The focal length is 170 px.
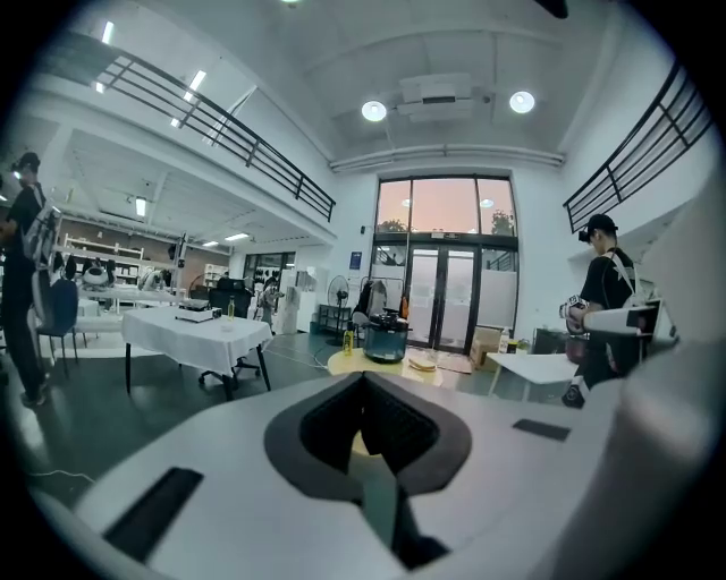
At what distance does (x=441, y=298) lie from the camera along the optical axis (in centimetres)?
373.5

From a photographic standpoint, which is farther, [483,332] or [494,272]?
[494,272]

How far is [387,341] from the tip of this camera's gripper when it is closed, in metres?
0.81

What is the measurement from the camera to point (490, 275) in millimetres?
3347

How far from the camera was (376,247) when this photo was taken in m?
4.46

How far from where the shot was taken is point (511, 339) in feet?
9.56

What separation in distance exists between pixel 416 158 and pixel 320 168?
8.518 feet

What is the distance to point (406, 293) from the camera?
4062 mm

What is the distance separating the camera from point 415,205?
13.551ft

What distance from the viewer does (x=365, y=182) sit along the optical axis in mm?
4366

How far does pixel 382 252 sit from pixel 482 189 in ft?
10.25

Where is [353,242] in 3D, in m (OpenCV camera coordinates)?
(-0.197, -1.216, 4.364)

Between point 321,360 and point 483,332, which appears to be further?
point 483,332

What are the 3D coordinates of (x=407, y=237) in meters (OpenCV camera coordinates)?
(1.163, -1.303, 4.080)

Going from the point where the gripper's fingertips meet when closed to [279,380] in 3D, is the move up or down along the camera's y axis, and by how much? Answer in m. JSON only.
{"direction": "down", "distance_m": 0.998}

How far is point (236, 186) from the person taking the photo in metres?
2.04

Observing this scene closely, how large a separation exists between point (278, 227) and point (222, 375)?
163.43 inches

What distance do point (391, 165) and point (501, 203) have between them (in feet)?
9.97

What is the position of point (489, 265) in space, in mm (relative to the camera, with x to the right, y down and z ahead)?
(2959, -554, 3396)

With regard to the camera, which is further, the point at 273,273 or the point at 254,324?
the point at 273,273

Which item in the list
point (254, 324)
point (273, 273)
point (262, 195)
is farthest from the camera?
point (273, 273)

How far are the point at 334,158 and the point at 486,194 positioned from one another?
4.25 metres

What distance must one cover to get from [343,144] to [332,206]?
2.06 meters

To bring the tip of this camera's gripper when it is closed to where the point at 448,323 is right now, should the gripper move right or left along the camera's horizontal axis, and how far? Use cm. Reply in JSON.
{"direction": "right", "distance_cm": 199.8}

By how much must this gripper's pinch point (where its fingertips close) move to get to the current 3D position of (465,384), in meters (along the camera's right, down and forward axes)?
(1.494, 1.315, 1.945)

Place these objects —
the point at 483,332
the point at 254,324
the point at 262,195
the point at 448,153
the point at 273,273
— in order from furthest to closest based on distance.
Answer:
1. the point at 273,273
2. the point at 448,153
3. the point at 483,332
4. the point at 262,195
5. the point at 254,324

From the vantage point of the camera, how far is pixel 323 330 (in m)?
4.38
